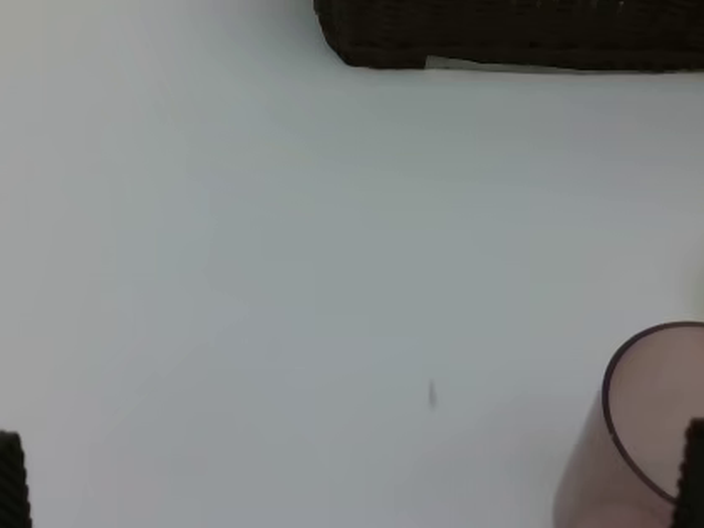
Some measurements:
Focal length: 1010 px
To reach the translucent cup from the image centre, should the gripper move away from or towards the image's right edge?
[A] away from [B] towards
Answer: [B]
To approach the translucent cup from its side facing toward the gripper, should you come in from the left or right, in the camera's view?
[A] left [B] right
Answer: [A]
